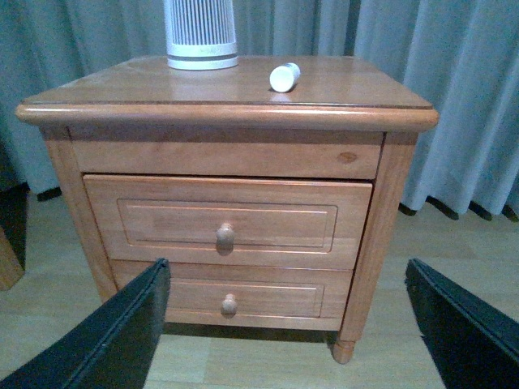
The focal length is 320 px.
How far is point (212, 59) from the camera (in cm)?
54.8
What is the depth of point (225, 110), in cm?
35.4
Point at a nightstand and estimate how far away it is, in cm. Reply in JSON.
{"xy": [227, 163], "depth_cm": 40.0}
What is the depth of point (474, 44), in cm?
80.5
